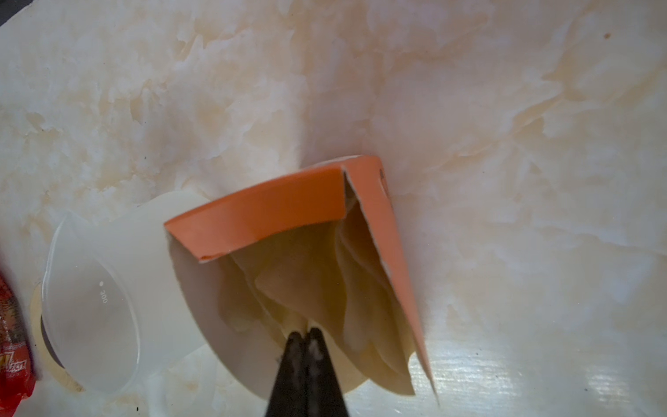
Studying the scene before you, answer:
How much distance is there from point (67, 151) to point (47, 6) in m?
0.120

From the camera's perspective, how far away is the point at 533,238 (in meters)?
0.162

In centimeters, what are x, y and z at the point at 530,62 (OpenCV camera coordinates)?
(9.3, -6.6, 14.5)

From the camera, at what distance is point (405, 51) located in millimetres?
158

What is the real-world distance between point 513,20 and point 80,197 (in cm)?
34.8

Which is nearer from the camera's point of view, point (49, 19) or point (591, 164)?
point (591, 164)

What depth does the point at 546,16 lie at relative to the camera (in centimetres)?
14.0

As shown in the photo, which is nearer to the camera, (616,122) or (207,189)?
(616,122)

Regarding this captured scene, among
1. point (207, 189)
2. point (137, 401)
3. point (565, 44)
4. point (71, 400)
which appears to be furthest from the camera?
point (71, 400)

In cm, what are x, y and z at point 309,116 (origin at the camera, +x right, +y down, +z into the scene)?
(-1.6, -5.4, 17.9)

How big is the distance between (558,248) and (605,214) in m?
0.024

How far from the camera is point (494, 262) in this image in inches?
6.67

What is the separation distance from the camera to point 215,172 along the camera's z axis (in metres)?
0.206

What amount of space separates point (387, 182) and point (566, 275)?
0.095 meters

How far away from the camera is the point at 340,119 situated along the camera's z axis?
175 mm

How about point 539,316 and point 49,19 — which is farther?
point 49,19

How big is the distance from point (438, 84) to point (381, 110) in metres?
0.032

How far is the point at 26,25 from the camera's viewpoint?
233 millimetres

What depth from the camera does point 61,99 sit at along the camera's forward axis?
237 mm

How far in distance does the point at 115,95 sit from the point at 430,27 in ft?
0.785

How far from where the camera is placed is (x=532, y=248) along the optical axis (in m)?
0.163

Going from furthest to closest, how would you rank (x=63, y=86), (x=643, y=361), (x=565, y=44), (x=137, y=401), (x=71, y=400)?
(x=71, y=400), (x=137, y=401), (x=63, y=86), (x=643, y=361), (x=565, y=44)

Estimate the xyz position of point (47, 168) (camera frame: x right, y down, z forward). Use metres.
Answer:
(-0.279, -0.035, 0.259)
